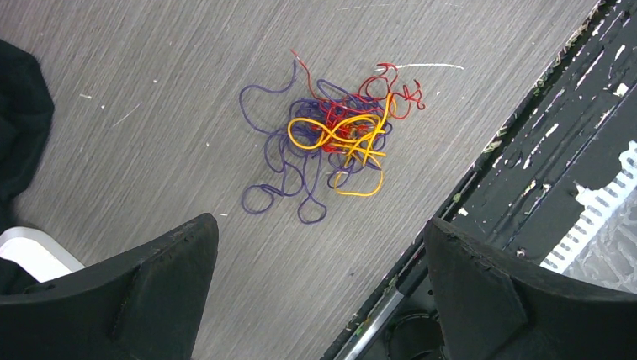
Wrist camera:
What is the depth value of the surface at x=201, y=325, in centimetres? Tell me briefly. The distance between the lens and the surface at x=201, y=325 is 38.4 centimetres.
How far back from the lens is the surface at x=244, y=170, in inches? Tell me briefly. The distance between the lens and the surface at x=244, y=170 is 13.7 inches.
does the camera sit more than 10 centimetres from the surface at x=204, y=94 yes
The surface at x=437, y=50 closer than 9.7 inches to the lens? no
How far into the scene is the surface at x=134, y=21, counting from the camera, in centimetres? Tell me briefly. The surface at x=134, y=21 appears at a camera distance of 32.3 centimetres.
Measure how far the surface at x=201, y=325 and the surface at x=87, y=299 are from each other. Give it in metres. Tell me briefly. The distance from the surface at x=201, y=325 to the surface at x=87, y=299 is 0.351 metres.
